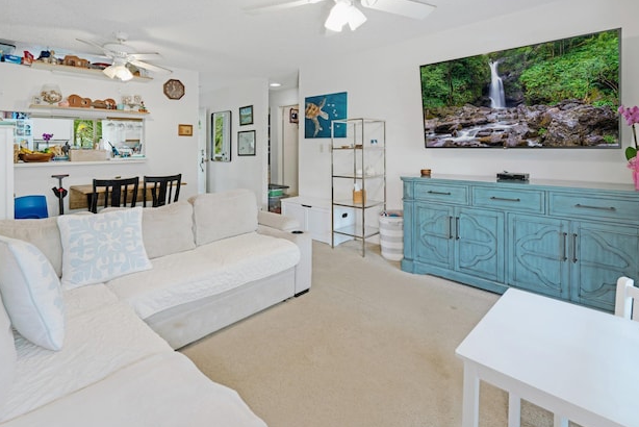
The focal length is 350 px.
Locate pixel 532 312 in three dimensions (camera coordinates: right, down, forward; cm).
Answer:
(88, 41, 147)

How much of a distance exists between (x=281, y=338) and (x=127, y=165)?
3.97 metres

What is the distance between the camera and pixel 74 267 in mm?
2044

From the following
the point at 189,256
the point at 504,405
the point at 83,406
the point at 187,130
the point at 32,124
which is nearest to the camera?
the point at 83,406

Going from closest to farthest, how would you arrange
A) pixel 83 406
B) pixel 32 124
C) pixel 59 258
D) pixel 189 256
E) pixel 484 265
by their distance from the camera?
pixel 83 406
pixel 59 258
pixel 189 256
pixel 484 265
pixel 32 124

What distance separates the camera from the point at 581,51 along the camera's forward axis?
2618 millimetres

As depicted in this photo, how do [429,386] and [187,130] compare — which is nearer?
[429,386]

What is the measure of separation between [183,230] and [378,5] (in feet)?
6.88

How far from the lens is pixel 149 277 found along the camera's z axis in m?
2.16

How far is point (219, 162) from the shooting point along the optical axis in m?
7.50

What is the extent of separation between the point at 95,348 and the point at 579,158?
3609 millimetres

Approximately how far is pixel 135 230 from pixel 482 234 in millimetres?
2755

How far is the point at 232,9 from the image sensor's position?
3.15 meters

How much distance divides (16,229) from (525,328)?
2.63 metres

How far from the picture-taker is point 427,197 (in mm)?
3449

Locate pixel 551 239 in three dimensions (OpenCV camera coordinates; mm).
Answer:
(1793, 197, 2742)

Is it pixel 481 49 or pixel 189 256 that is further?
pixel 481 49

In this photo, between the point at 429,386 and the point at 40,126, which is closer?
the point at 429,386

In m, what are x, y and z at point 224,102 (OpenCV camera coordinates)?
(-1.93, -2.25, 7.19)

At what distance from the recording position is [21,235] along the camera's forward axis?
2008 mm

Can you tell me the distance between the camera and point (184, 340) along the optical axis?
2.20m

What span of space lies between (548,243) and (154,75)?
17.5 ft

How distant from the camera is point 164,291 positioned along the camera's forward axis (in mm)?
2061
